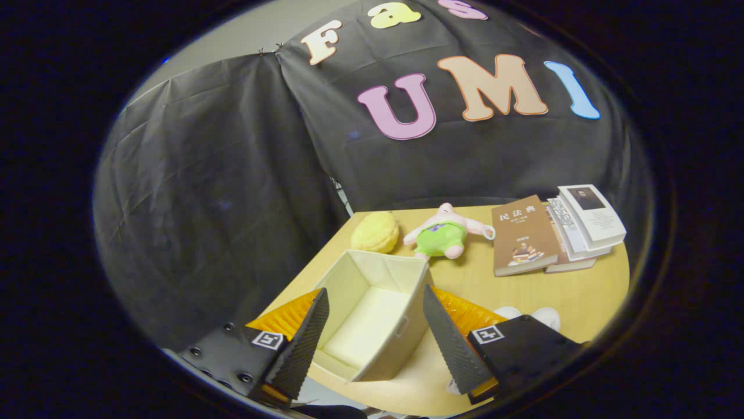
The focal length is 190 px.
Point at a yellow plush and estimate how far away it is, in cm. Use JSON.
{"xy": [375, 233], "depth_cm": 58.5}
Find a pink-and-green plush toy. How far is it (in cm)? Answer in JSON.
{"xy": [444, 235], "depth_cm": 44.1}
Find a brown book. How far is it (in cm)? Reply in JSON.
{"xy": [523, 235], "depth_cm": 37.1}
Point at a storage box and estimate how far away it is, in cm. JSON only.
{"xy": [372, 313], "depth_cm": 40.2}
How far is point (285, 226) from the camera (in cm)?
79.8
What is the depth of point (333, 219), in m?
1.036
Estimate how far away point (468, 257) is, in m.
0.458
